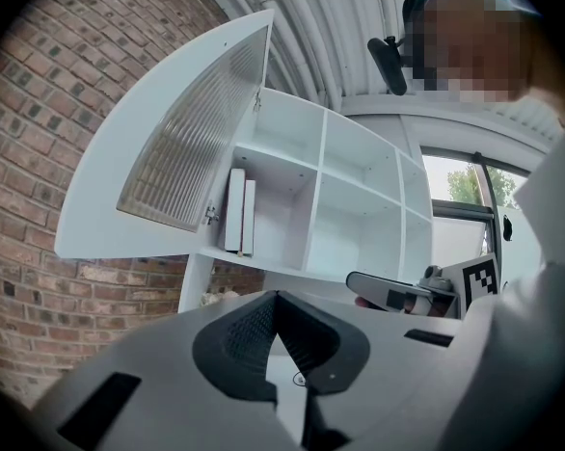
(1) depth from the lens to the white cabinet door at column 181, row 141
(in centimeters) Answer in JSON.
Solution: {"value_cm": 15.5}
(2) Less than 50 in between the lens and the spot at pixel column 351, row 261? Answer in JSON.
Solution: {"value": true}
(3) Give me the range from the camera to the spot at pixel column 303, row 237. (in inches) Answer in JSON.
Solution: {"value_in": 16.6}
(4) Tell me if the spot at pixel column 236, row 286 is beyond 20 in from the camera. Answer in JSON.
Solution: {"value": true}
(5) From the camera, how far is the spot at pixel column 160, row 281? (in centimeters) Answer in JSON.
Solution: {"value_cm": 43.4}
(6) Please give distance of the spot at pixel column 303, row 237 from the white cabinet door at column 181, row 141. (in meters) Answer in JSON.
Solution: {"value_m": 0.364}
